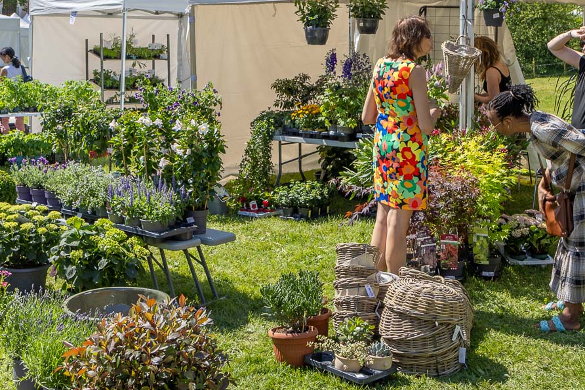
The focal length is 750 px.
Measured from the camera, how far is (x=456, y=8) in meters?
9.98

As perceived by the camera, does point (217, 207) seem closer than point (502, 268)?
No

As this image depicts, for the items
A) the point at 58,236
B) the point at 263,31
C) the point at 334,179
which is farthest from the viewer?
the point at 263,31

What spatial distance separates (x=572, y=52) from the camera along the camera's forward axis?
213 inches

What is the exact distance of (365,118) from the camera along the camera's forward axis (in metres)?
4.83

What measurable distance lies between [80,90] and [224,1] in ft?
9.22

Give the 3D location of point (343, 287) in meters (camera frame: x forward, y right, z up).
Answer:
(4.47, 0.30, -0.54)

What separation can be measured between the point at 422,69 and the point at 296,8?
194 inches

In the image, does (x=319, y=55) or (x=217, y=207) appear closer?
(x=217, y=207)

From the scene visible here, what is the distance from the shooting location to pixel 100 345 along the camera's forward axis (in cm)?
314

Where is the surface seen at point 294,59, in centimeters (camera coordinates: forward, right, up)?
(963, 2, 177)

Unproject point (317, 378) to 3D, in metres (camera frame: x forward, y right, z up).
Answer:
(4.08, 0.14, -0.96)

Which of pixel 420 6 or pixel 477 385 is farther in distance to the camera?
pixel 420 6

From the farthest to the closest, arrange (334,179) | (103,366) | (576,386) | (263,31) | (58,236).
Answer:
1. (263,31)
2. (334,179)
3. (58,236)
4. (576,386)
5. (103,366)

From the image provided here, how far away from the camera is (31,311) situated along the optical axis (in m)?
3.81

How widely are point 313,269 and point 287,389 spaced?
1.76m

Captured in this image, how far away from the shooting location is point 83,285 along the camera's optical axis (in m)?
4.77

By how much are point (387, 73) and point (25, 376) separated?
2621 mm

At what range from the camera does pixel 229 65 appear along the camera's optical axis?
9.13 meters

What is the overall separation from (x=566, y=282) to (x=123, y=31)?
20.0ft

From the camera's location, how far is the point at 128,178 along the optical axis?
519cm

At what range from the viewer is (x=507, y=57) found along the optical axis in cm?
896

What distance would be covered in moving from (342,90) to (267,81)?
187 centimetres
